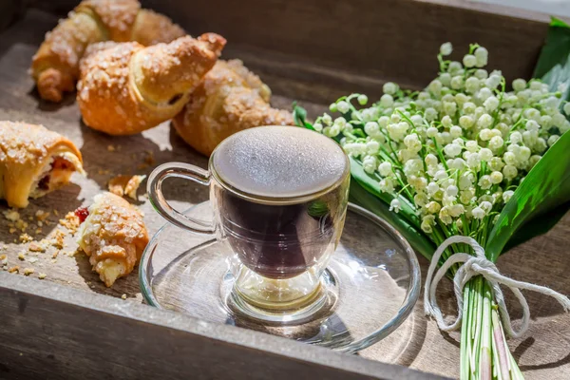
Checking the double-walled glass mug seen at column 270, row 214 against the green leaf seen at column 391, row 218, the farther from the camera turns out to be the green leaf.
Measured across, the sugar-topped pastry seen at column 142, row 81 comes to 50 mm.
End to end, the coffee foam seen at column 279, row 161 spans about 63 mm.
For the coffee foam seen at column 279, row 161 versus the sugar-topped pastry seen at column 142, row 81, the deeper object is the sugar-topped pastry.
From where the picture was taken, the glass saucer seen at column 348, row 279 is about 583 mm away.
